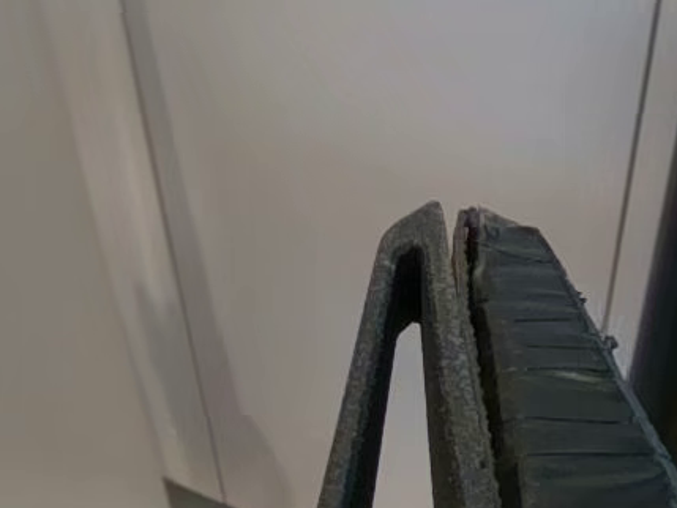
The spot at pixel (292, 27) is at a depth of 56 cm.
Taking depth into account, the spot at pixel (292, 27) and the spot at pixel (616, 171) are 19 cm apart.
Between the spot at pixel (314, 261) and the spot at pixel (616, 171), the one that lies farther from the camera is the spot at pixel (314, 261).
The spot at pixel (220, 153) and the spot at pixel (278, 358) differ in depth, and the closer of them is the spot at pixel (220, 153).
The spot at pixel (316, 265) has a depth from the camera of 66 cm.
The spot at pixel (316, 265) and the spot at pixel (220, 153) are 9 cm apart.
